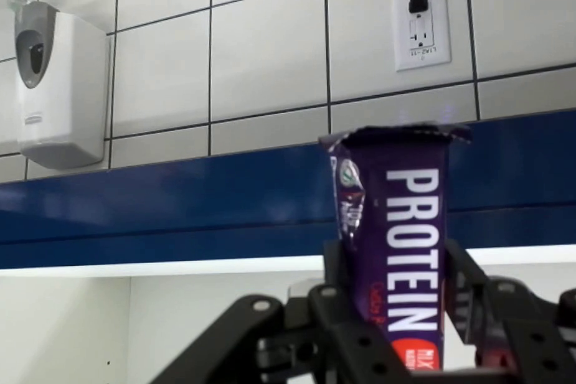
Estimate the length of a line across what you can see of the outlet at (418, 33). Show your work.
Physical size ≈ 7.4 cm
Endpoints: (393, 35), (448, 31)
Apparent size = √((448 - 393)² + (35 - 31)²) = 55 px
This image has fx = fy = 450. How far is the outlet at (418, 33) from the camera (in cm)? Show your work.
Depth = focal length × physical size / apparent size = 450 × 7.4 / 55 = 60.5 cm
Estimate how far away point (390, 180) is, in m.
0.14
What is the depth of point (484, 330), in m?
0.12
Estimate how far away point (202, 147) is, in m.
0.73
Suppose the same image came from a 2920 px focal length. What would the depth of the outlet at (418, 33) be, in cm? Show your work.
Depth = focal length × physical size / apparent size = 2920 × 7.4 / 55 = 392.9 cm
